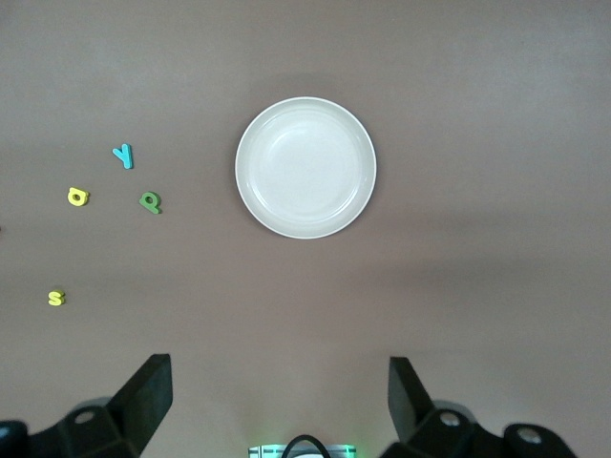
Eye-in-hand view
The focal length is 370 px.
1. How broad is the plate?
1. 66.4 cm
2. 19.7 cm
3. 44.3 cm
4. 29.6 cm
2
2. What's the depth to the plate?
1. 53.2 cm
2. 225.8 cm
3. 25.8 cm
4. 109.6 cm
1
